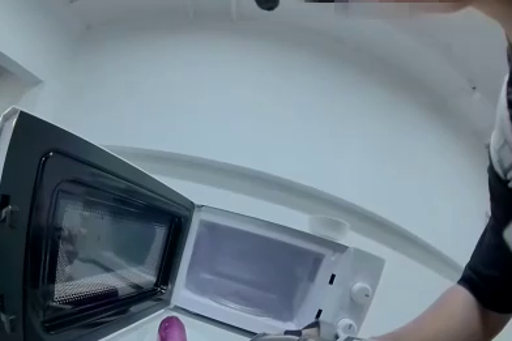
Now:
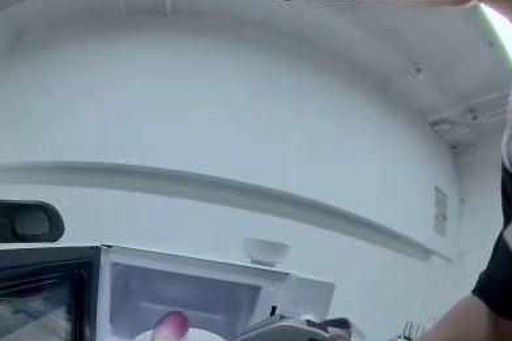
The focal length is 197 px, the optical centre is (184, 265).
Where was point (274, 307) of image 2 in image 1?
[333, 275]
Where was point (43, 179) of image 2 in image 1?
hidden
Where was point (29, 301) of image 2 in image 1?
[145, 227]
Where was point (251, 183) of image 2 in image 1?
[307, 186]
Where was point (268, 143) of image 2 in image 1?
[326, 149]
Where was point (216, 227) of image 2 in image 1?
hidden
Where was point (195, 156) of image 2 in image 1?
[255, 154]
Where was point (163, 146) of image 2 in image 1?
[226, 143]
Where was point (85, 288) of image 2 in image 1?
[179, 234]
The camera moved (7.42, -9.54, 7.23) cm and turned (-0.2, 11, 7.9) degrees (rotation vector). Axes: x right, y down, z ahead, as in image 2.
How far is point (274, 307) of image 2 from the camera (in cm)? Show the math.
Same point in image 1: (333, 275)
Lens distortion: too large to triangulate
Estimated depth: about 34.0 cm
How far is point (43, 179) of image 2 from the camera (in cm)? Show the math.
Same point in image 1: hidden, so can't triangulate
Estimated depth: about 142.1 cm
